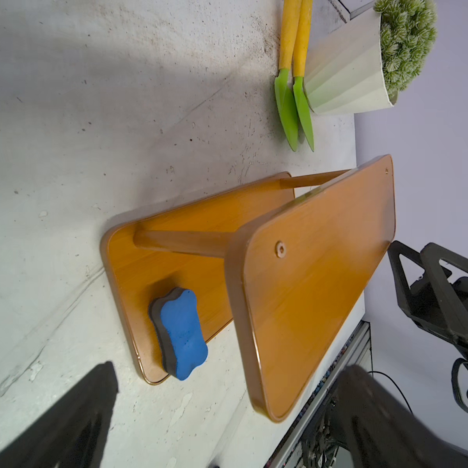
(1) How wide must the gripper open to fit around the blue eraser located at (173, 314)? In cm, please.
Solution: About 3.7 cm, judging by the image.
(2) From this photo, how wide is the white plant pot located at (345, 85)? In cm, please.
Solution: 11.1 cm, roughly.
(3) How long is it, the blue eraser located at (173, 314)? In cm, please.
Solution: Probably 6.8 cm.
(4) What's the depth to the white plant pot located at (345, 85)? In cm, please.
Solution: Approximately 40.3 cm.
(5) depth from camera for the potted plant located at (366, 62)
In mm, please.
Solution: I'd say 370 mm.
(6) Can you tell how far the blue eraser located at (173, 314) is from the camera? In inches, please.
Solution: Somewhere near 8.5 in.
